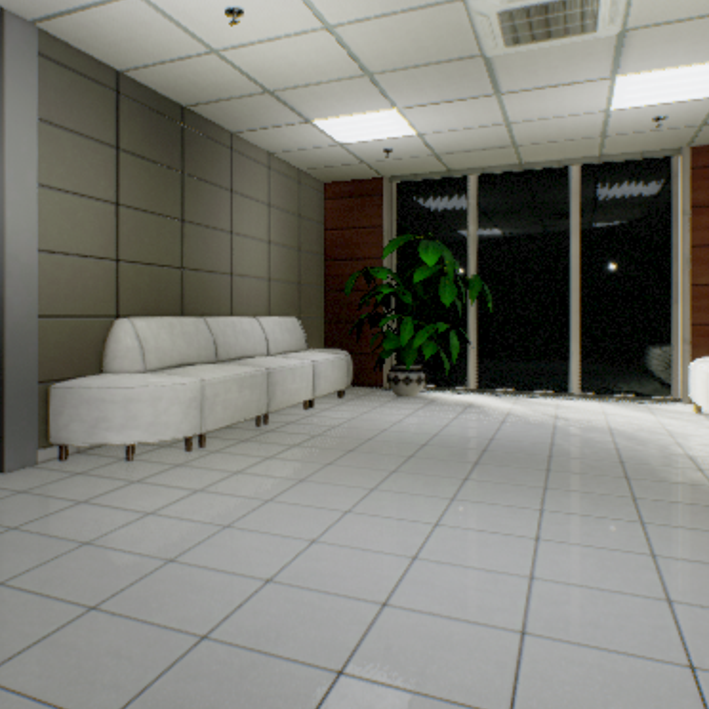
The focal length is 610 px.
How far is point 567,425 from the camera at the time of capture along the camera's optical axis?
655 cm

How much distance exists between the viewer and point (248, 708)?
1780mm

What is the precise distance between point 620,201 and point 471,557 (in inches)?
282

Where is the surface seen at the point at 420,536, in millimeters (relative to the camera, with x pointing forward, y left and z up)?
(3212, -312, -909)

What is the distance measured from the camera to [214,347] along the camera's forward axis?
6.31 m

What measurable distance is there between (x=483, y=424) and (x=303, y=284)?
375 cm

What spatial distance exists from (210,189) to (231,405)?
2609mm

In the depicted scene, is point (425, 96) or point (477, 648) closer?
point (477, 648)

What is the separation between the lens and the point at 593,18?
174 inches

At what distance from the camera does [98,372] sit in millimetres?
5005

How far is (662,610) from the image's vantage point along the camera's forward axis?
253 cm

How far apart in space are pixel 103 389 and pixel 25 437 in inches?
25.3

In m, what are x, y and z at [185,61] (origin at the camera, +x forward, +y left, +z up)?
(4.93, 1.45, 2.51)

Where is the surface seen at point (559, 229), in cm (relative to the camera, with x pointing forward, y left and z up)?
(894, -285, 180)

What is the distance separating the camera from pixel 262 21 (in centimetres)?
431

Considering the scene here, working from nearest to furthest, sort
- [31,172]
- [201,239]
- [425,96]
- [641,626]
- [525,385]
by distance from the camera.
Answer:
[641,626], [31,172], [425,96], [201,239], [525,385]

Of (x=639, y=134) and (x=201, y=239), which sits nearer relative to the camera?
(x=201, y=239)

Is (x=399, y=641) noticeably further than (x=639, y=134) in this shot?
No

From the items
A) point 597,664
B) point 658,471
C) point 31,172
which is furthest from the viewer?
point 658,471

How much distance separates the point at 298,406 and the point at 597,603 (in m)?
5.25

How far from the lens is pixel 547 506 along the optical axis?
3.80 m

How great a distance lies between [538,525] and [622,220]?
6.48 metres

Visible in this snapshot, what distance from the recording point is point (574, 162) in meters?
8.66
